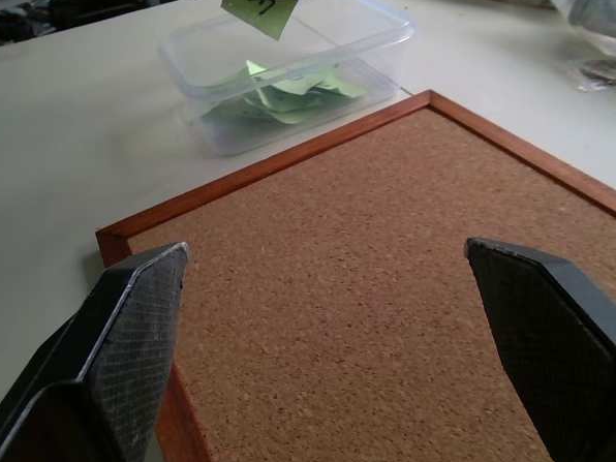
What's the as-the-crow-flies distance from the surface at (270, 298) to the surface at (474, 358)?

Roughly 11 cm.

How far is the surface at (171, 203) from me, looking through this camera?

Roughly 29 cm.

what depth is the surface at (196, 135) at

Roughly 35 cm.

